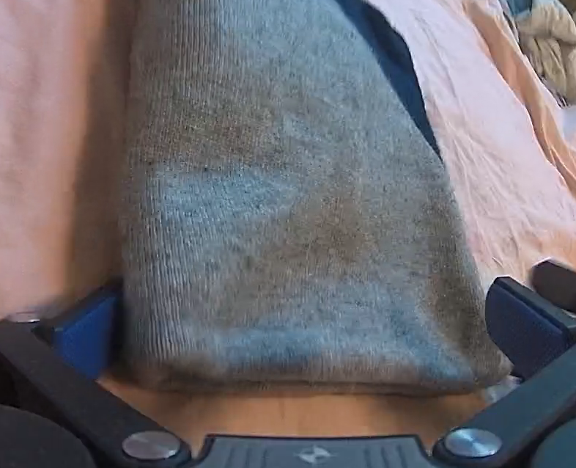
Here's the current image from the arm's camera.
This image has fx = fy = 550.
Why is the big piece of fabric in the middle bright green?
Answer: It isn't bright green; the fabric in the middle is grey.
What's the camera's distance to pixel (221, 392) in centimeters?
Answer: around 17.0 cm
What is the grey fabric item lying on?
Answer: A pale pinkish-orange cloth
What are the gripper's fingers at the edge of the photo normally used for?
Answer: They are normally used for grasping and holding objects.
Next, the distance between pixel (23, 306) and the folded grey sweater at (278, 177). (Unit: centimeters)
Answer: around 9.6 cm
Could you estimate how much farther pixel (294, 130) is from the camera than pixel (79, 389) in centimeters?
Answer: around 12.4 cm
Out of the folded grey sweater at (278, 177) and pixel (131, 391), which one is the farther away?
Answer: the folded grey sweater at (278, 177)
